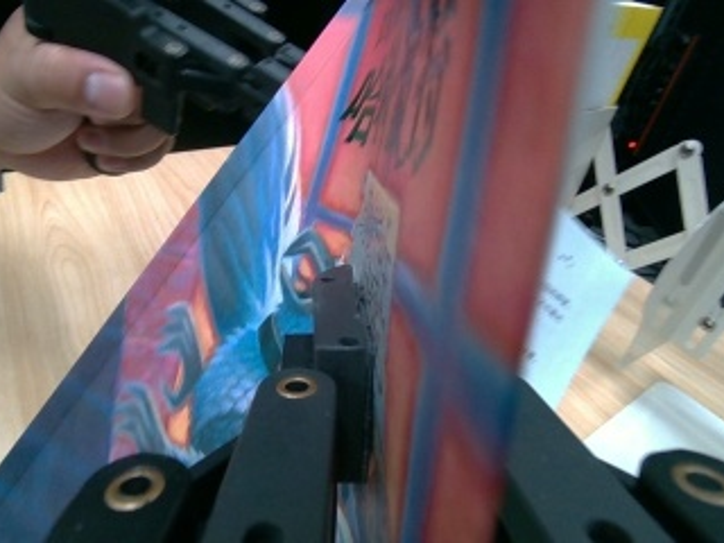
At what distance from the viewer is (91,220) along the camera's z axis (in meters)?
0.41

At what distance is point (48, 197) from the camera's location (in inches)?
16.69

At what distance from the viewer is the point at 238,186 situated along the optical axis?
0.14 metres

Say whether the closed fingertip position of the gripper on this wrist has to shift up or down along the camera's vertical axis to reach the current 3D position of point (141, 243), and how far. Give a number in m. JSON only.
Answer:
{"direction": "up", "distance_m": 0.032}

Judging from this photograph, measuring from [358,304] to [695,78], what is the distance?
200.4 centimetres

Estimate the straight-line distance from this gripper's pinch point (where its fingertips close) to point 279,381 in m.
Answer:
0.04

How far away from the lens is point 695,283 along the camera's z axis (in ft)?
1.12

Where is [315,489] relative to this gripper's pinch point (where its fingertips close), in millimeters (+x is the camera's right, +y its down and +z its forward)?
(-5, 15, -60)

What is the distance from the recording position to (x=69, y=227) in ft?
1.30

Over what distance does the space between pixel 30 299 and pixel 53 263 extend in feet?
0.14

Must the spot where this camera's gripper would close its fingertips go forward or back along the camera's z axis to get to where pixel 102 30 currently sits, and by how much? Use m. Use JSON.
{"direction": "forward", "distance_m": 0.050}

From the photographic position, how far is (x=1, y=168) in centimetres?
21.9

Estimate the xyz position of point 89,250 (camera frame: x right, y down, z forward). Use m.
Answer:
(-0.220, -0.017, 0.380)

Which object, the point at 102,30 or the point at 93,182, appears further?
the point at 93,182

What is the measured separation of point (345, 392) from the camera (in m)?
0.08

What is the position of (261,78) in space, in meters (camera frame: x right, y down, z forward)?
(-0.036, -0.069, 0.173)

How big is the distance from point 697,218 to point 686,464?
1.141ft

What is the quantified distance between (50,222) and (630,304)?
0.51m

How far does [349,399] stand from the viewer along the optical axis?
8.3 centimetres

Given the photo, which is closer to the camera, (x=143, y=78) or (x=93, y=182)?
(x=143, y=78)

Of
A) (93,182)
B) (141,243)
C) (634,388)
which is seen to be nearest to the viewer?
(634,388)

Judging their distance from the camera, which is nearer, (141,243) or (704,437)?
(704,437)

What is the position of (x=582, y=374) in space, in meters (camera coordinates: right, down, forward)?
(0.159, 0.075, 0.368)

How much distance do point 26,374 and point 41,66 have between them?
0.645 feet

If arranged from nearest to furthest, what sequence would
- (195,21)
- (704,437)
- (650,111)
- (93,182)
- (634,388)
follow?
(195,21) → (704,437) → (634,388) → (93,182) → (650,111)

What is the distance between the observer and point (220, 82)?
16.9 cm

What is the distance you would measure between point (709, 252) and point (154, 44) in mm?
343
